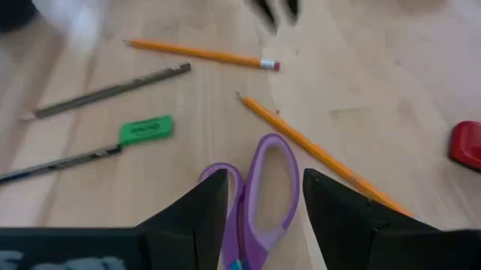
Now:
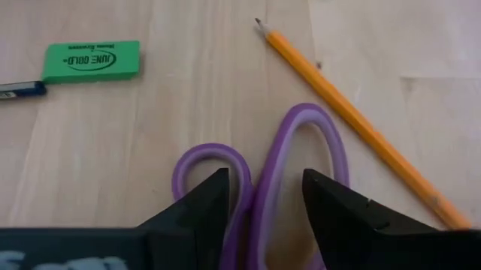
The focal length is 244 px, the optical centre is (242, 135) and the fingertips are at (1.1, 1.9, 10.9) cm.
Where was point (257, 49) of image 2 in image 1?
[238, 108]
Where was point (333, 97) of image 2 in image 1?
[286, 129]
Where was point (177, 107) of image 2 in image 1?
[195, 148]
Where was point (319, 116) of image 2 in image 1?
[278, 140]
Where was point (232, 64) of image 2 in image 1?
[225, 119]
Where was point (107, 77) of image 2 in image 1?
[154, 137]
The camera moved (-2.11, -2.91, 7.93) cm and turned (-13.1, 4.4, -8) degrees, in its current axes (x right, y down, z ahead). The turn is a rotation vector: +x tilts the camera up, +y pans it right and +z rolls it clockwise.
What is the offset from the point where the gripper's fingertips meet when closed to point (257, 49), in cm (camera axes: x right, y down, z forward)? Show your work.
Match in image 1: (238, 108)
Lens distortion: small
With the camera's turn undone = (238, 108) rotated by (13.1, -4.4, 8) degrees = (227, 47)
Shift in x = 227 - 257 = -30 px
Pixels from centre = 227 - 242 = -15 px
Depth = (focal length × move right - pixels from centre × move ahead) / shift = (244 × (-2.11) - (-15) × 7.93) / (-30) = (-514.84 - (-118.95)) / (-30) = -395.89 / (-30) = 13.2 cm
Right of the camera = (x - centre x) × depth / focal length = (257 - 242) × 13.2 / 244 = 0.8 cm
Down from the camera = (y - centre y) × depth / focal length = (49 - 135) × 13.2 / 244 = -4.7 cm
From the fingertips = (right, down, depth) - fingertips = (0.8, -4.7, 13.2) - (1.1, 1.9, 10.9) = (-0.3, -6.6, 2.3) cm
Between the fingers? no
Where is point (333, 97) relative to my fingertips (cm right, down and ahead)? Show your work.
Match in image 1: (286, 129)
Lens distortion: small
With the camera's turn undone = (286, 129) rotated by (13.1, -4.4, 8) degrees = (272, 78)
Shift in x = 272 - 333 = -61 px
Pixels from centre = 272 - 242 = 30 px
Depth = (focal length × move right - pixels from centre × move ahead) / shift = (244 × (-2.11) - 30 × 7.93) / (-61) = (-514.84 - 237.9) / (-61) = -752.74 / (-61) = 12.3 cm
Right of the camera = (x - centre x) × depth / focal length = (333 - 242) × 12.3 / 244 = 4.6 cm
Down from the camera = (y - centre y) × depth / focal length = (97 - 135) × 12.3 / 244 = -1.9 cm
From the fingertips = (right, down, depth) - fingertips = (4.6, -1.9, 12.3) - (1.1, 1.9, 10.9) = (3.5, -3.8, 1.4) cm
Between the fingers? no
